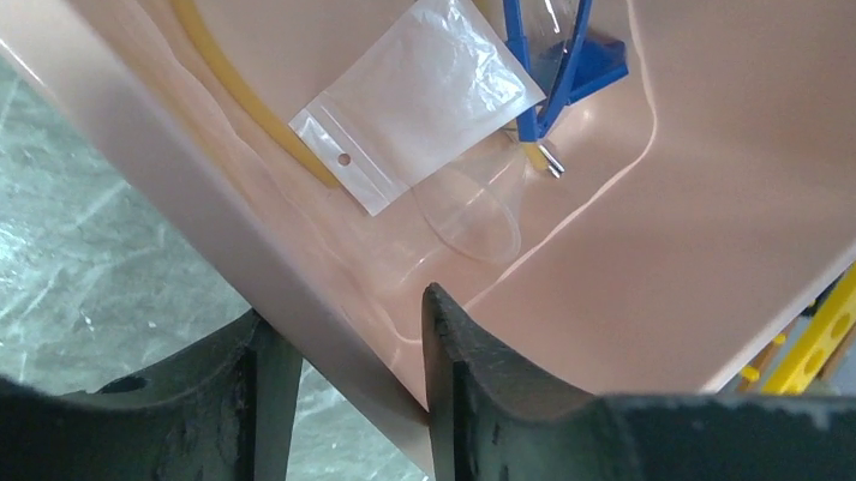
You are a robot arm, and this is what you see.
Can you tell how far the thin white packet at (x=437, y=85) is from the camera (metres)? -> 0.208 m from the camera.
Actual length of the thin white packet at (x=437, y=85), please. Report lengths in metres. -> around 0.085 m
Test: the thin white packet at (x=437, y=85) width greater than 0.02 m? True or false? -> True.
